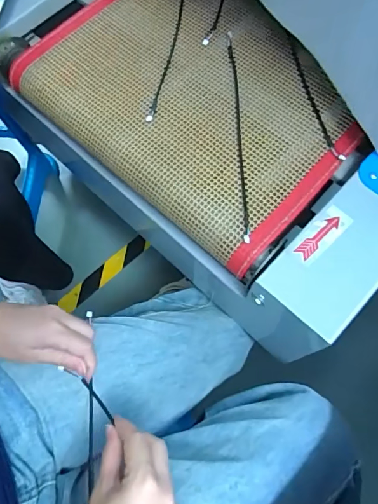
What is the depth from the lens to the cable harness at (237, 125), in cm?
46.4
